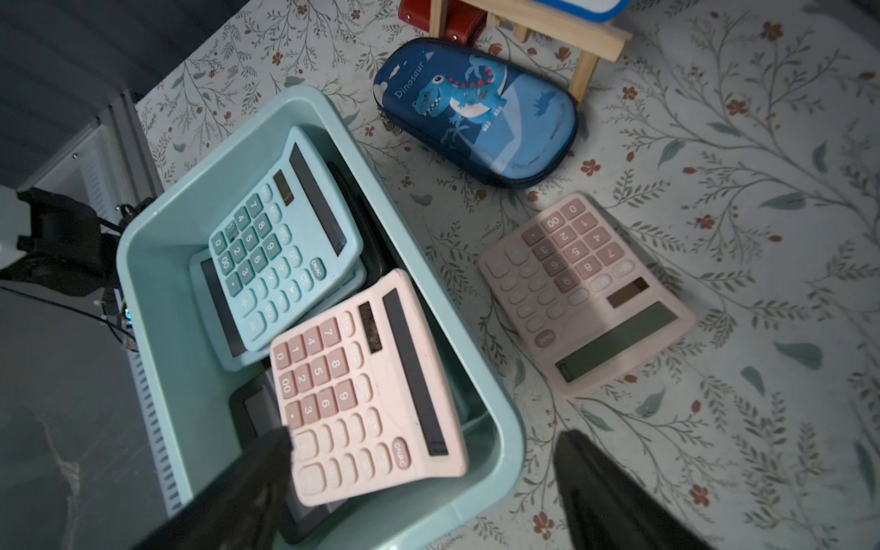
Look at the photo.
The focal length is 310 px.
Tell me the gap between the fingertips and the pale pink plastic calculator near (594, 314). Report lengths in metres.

0.229 meters

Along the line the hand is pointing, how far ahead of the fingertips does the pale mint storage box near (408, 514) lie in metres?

0.039 meters

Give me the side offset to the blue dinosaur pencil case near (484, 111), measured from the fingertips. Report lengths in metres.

right by 0.055 meters

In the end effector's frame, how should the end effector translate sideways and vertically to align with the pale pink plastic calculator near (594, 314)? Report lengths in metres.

right by 0.146 meters and down by 0.065 meters

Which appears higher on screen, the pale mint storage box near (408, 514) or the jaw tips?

the jaw tips

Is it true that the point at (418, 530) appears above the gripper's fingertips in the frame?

no

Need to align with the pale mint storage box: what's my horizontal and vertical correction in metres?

left by 0.011 meters and down by 0.111 meters

